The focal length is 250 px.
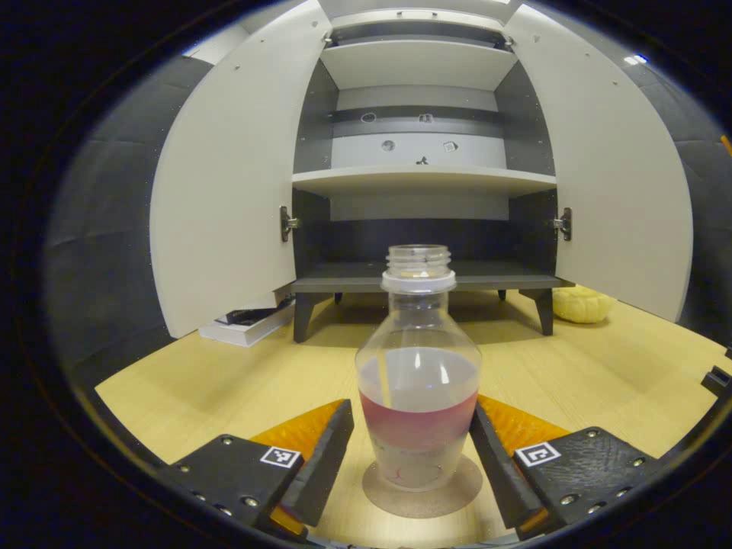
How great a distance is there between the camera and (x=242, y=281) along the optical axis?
284 millimetres

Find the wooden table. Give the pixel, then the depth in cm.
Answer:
(219, 389), 28.7 cm

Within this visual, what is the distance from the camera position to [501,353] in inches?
13.54

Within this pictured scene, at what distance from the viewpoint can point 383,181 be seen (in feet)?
1.351

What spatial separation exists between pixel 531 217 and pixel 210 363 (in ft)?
2.379

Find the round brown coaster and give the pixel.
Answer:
[464,492]

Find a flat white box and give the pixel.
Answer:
(245, 329)

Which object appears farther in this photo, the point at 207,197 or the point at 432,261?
the point at 207,197

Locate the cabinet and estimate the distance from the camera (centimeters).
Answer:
(420, 179), 38.7 centimeters

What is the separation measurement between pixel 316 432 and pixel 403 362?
2.65 inches

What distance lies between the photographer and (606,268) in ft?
0.699

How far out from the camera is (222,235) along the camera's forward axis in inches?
9.63

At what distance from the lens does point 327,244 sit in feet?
1.983

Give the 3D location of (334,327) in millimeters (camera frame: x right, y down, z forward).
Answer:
(-71, 129, 514)

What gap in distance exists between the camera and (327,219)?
1.944 ft

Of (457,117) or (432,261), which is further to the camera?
(457,117)

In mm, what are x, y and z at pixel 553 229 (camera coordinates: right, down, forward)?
(339, -97, 342)

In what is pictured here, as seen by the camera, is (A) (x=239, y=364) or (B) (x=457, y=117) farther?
(B) (x=457, y=117)

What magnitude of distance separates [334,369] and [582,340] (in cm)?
47.2

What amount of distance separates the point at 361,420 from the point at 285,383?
13.4cm

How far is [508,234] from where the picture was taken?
1.788ft
